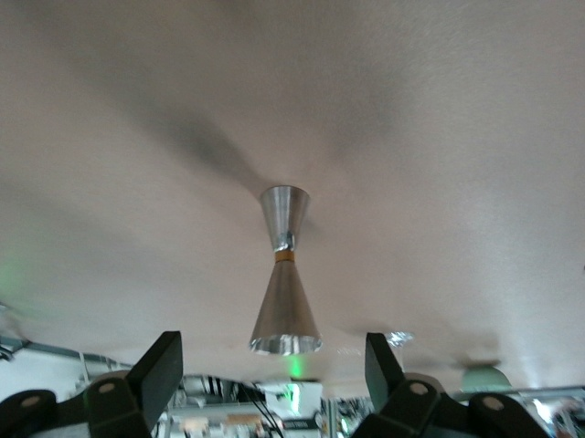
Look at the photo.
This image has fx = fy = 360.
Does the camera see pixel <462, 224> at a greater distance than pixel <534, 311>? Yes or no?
no
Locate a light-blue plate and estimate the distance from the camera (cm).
I don't see the light-blue plate anywhere in the frame.
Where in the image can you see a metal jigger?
<284, 275>
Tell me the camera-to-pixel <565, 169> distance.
25.5cm
